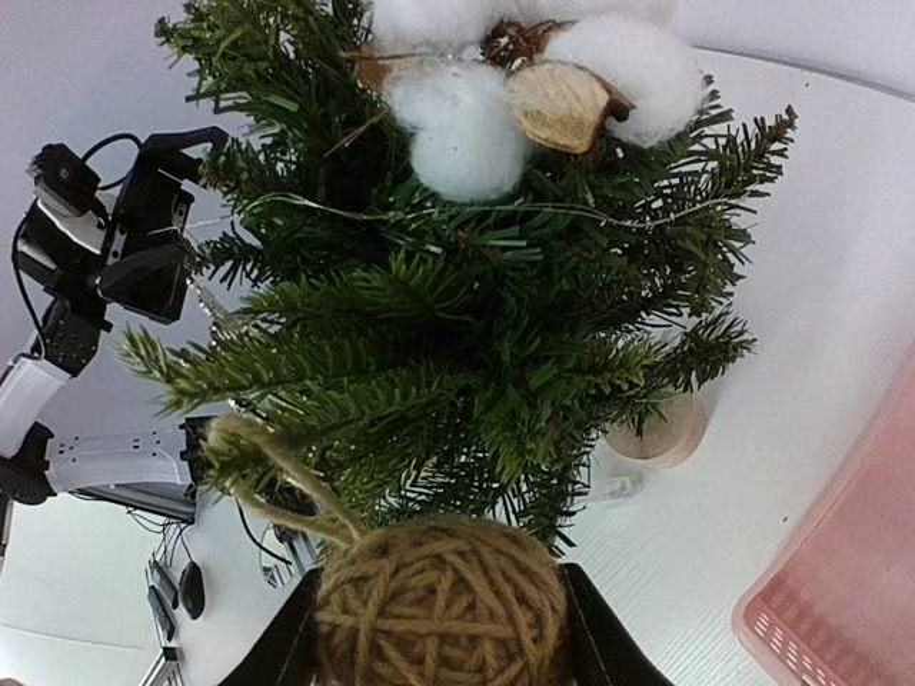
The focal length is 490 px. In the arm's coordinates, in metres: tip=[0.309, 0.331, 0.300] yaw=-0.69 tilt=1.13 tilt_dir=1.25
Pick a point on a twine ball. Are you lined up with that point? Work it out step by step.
Twine ball: pixel (449, 600)
Going straight down, the gripper lands at: (444, 594)
Gap right in the image ≈ 0.016 m
Gap up in the image ≈ -0.002 m
Image right, in the arm's axes = (cos(yaw), sin(yaw)) = (cos(-0.69), sin(-0.69)) = (0.771, -0.637)
Image up, in the arm's axes = (-sin(yaw), cos(yaw)) = (0.637, 0.771)
Move = gap right · image right + gap up · image up = 0.016 · (0.771, -0.637) + (-0.002) · (0.637, 0.771) = (0.011, -0.012) m
Goal = tip + move = (0.309, 0.331) + (0.011, -0.012) = (0.320, 0.319) m
Length of the move = √(0.011² + (-0.012)²) = 0.016 m
Lined up (within 0.02 m)? 0.016 < 0.02, so yes
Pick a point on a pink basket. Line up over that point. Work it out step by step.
Pink basket: pixel (827, 620)
Going straight down, the gripper lands at: (444, 594)
Gap right in the image ≈ 0.090 m
Gap up in the image ≈ -0.051 m
Image right, in the arm's axes = (cos(yaw), sin(yaw)) = (cos(-0.69), sin(-0.69)) = (0.771, -0.637)
Image up, in the arm's axes = (-sin(yaw), cos(yaw)) = (0.637, 0.771)
Move = gap right · image right + gap up · image up = 0.090 · (0.771, -0.637) + (-0.051) · (0.637, 0.771) = (0.037, -0.097) m
Goal = tip + move = (0.309, 0.331) + (0.037, -0.097) = (0.346, 0.234) m
Length of the move = √(0.037² + (-0.097)²) = 0.104 m
Lined up already (within 0.02 m)? 0.104 ≥ 0.02, so no
